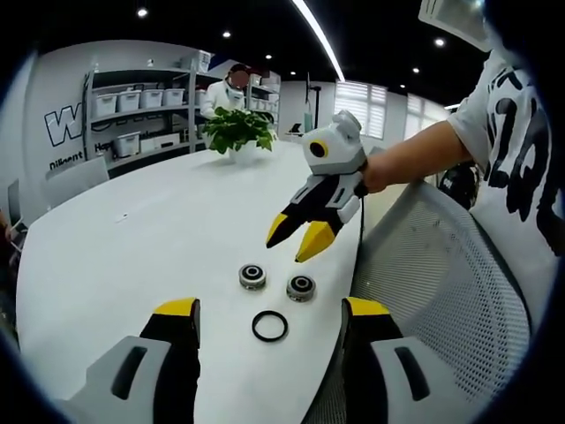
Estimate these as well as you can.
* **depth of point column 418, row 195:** 0.3 metres
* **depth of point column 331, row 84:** 4.5 metres
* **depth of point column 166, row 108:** 1.7 metres
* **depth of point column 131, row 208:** 0.5 metres
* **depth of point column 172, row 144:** 2.2 metres
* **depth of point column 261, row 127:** 0.8 metres
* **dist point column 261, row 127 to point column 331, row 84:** 5.3 metres
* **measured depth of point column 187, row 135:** 2.5 metres
